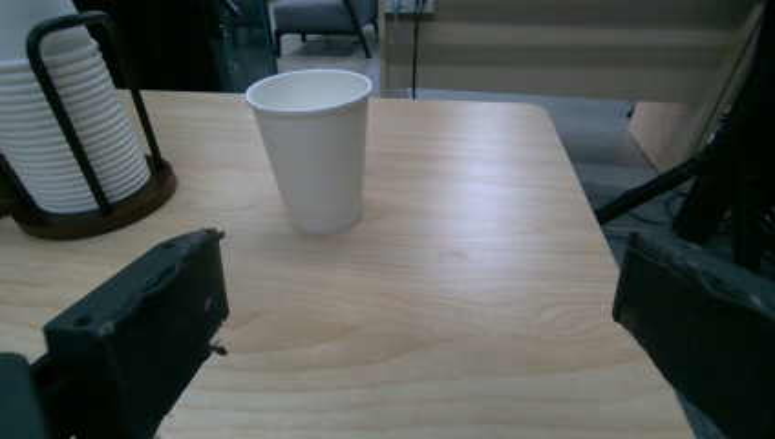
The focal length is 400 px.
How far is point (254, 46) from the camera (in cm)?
186.5
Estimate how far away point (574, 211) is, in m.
0.286
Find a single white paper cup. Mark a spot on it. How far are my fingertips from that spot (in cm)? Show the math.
Where the fingertips would meet: pixel (417, 242), depth ≈ 11.2 cm
Single white paper cup: pixel (315, 152), depth ≈ 22.5 cm
Forward = object depth - fingertip depth = 22.5 - 11.2 = 11.3 cm
Right of the fingertips ≈ -4.9 cm
Down from the fingertips ≈ -4.4 cm
Distance = √(forward² + right² + down²) = √(11.3² + (-4.9)² + (-4.4)²) = 13.1 cm
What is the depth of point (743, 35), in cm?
126.0
